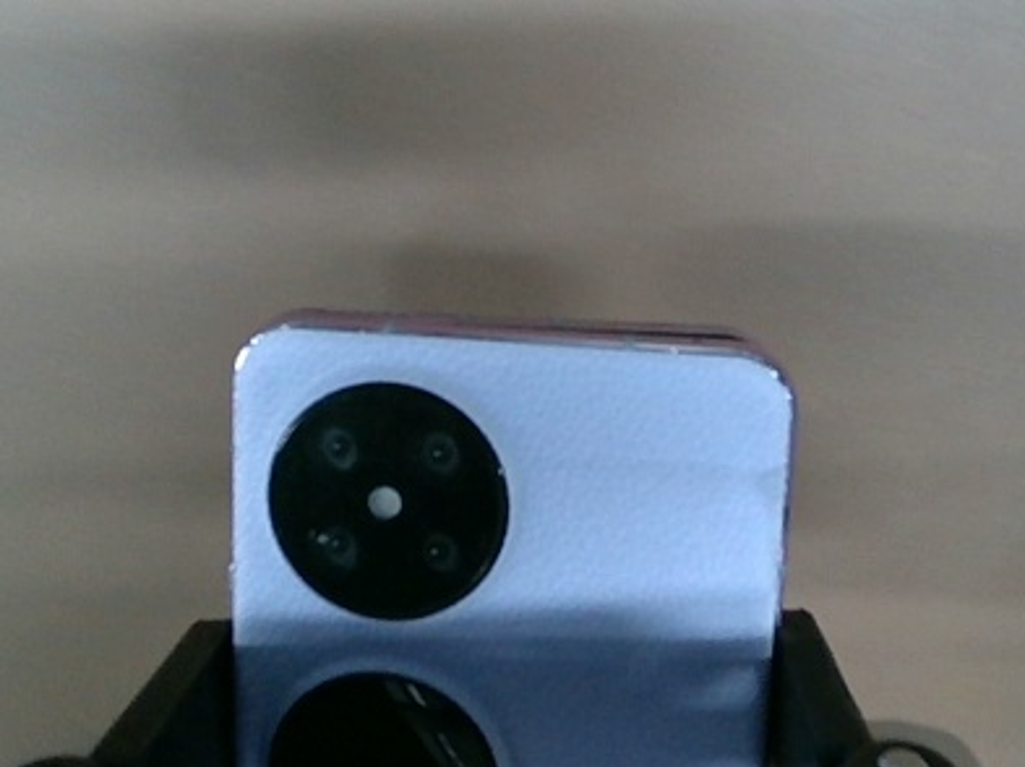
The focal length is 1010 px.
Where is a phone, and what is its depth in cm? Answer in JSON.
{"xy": [507, 533], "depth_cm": 12.8}
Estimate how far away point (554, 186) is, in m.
0.216
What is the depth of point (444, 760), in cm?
12.8
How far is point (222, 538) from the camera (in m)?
0.248
